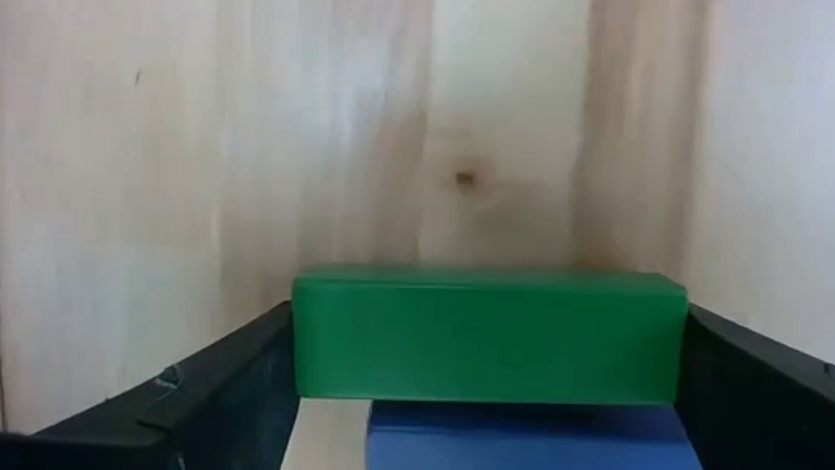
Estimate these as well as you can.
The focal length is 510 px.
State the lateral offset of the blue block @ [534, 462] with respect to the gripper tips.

0.007 m to the right

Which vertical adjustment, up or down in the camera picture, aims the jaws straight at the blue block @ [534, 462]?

down

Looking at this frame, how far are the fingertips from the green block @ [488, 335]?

0.016 m

